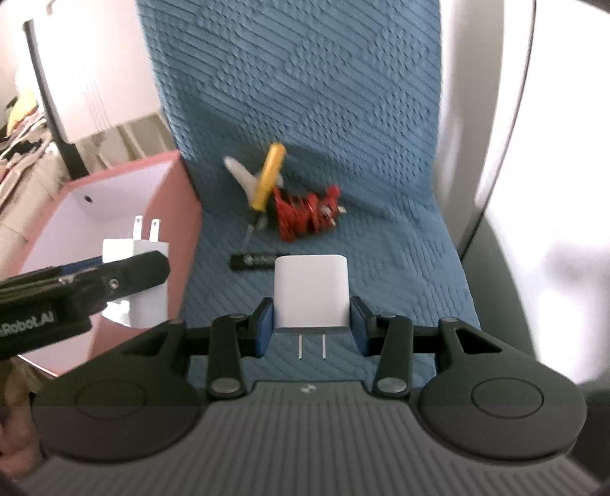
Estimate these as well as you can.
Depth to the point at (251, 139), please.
Approx. 33.6cm.
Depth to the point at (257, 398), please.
Approx. 5.3cm.
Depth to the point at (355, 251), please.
Approx. 32.3cm.
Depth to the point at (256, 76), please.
Approx. 28.8cm.
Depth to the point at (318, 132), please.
Approx. 32.3cm.
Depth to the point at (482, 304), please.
Approx. 42.7cm.
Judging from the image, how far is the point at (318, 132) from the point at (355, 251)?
Approx. 14.9cm.
